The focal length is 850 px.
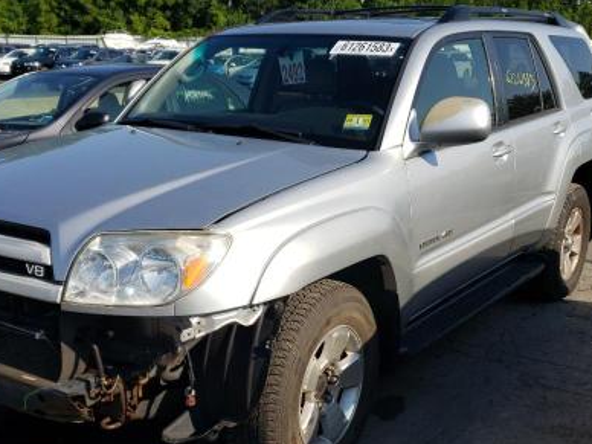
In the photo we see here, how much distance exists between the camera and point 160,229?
295 centimetres

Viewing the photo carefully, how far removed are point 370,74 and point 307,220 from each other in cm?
121

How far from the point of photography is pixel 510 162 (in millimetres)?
4775

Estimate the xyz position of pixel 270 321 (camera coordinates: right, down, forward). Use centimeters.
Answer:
(-9, 37, 311)

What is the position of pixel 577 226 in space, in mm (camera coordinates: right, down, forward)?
(2059, 33, 6146)

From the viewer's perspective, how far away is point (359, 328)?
11.6ft

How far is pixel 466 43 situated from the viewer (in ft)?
15.1

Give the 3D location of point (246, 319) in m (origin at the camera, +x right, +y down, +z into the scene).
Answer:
(-0.17, 0.34, 2.98)

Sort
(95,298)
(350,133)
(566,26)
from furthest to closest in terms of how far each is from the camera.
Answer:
(566,26) > (350,133) > (95,298)

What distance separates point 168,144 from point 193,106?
63cm

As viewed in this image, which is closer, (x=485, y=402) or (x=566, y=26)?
(x=485, y=402)

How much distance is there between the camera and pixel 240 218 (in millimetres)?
3018

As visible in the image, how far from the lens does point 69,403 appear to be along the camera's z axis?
9.27ft

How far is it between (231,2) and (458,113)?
260 ft

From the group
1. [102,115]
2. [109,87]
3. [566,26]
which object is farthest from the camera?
[109,87]

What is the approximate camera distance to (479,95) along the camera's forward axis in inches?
183

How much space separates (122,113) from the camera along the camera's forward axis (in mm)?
4674

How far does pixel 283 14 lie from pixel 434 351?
2.30 metres

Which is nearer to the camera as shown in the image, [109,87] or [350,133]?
[350,133]

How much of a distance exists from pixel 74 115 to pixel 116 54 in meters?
36.9

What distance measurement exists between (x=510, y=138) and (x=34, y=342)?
291cm

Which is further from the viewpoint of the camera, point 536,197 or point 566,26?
point 566,26

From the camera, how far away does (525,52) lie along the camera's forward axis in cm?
536
